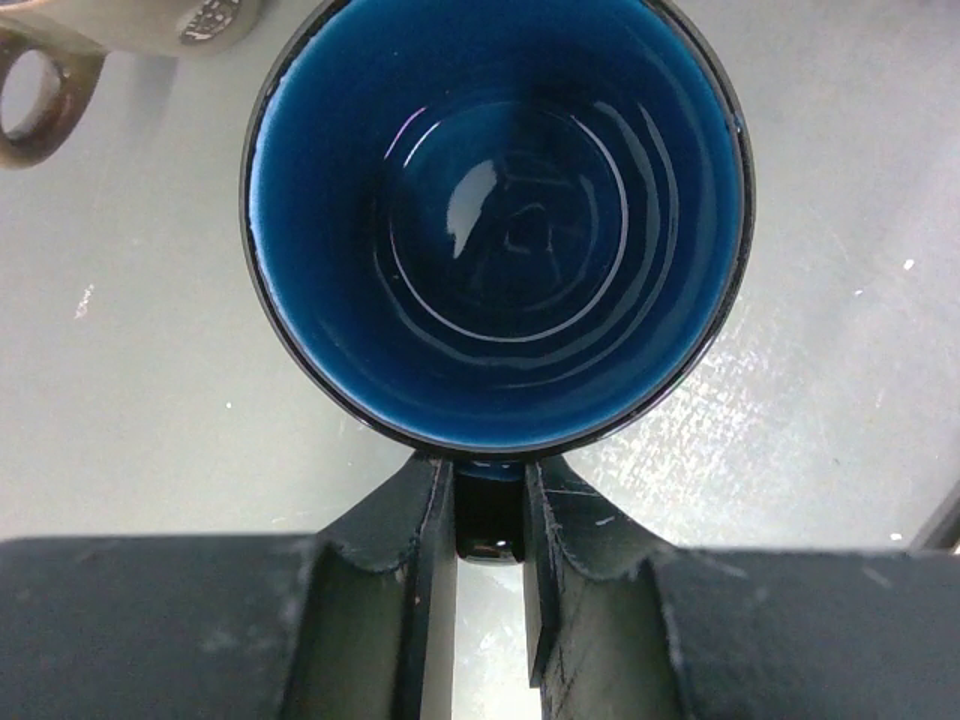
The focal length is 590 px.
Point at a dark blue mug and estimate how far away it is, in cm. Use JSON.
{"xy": [498, 191], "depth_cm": 15.3}
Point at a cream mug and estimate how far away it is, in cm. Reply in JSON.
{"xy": [75, 33], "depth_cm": 12.3}
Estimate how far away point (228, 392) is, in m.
0.211
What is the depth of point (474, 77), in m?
0.129
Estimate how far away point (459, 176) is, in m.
0.150
